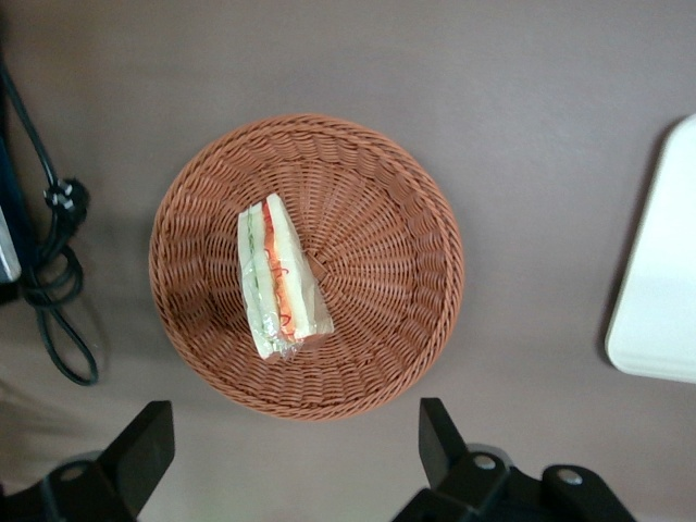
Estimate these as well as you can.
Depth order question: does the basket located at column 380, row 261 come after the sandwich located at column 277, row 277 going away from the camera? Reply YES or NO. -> YES.
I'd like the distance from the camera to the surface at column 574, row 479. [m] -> Approx. 0.095m.
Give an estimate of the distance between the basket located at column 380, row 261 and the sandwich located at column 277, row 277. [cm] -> Approx. 11.5cm.
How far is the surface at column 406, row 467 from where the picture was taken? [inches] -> Approx. 19.6in.
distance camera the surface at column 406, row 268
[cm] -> Approx. 42.7cm.
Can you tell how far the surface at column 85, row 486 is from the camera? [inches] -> Approx. 3.9in.
